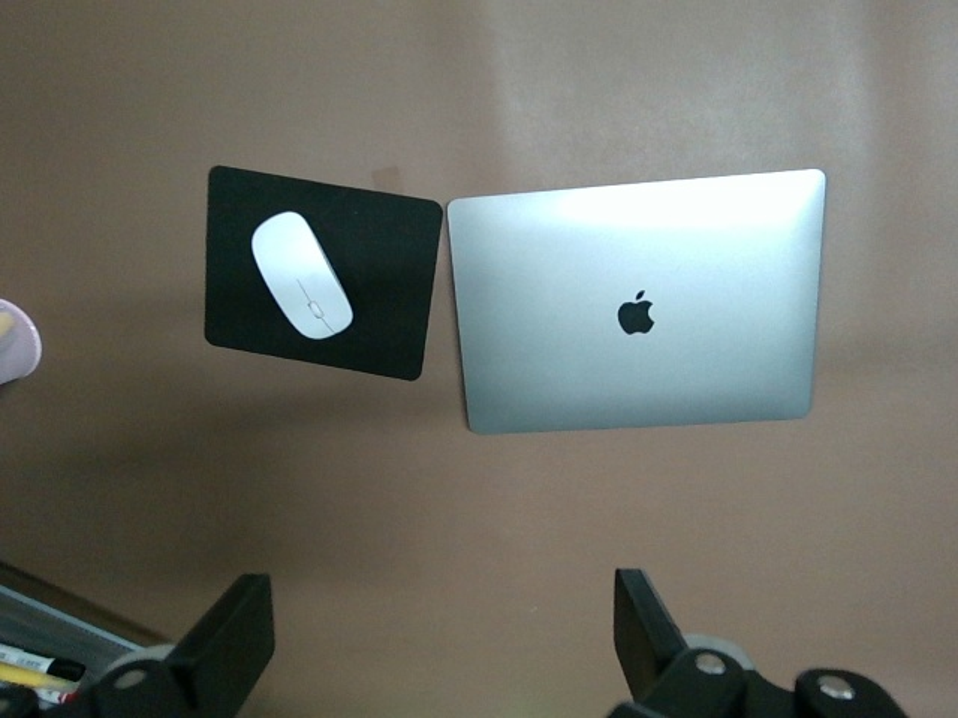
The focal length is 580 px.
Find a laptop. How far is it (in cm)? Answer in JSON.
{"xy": [653, 302], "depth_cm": 49.3}
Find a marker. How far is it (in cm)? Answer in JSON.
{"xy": [65, 669], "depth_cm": 60.1}
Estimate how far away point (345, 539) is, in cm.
58.9
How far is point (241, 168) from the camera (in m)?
0.494
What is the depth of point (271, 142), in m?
0.487
